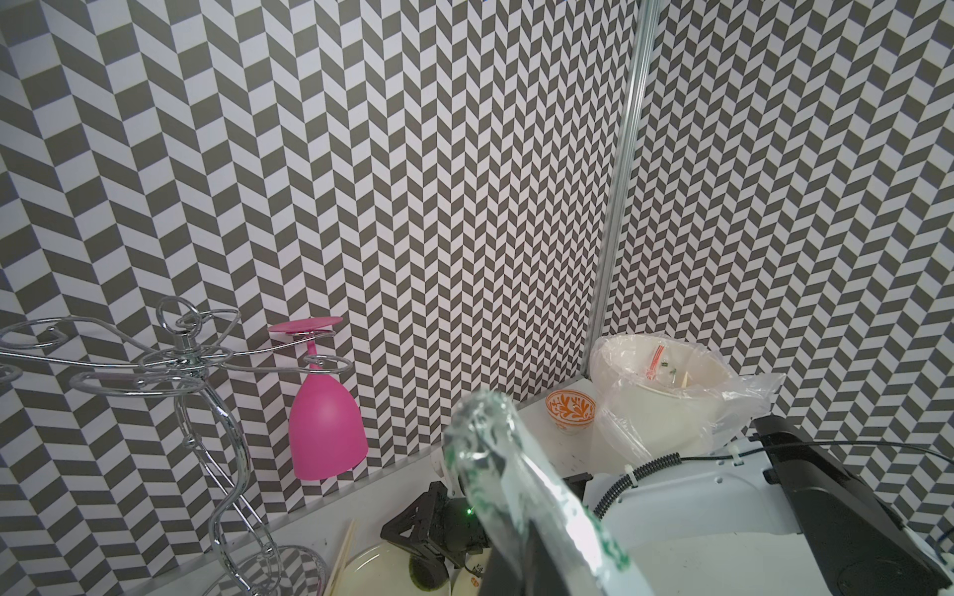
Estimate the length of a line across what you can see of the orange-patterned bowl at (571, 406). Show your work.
Physical size ~ 9.6 cm
Edges: (562, 389), (582, 429)
Apparent size = sqrt((582 - 562)**2 + (429 - 389)**2) = 45 px
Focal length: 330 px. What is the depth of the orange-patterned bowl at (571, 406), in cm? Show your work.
Distance = focal length * physical size / apparent size = 330 * 9.6 / 45 = 70.4 cm
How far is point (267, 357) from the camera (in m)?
0.44
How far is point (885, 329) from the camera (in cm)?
50.8
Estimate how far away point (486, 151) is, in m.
0.54
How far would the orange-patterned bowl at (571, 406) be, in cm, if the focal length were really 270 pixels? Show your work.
Distance = focal length * physical size / apparent size = 270 * 9.6 / 45 = 57.6 cm
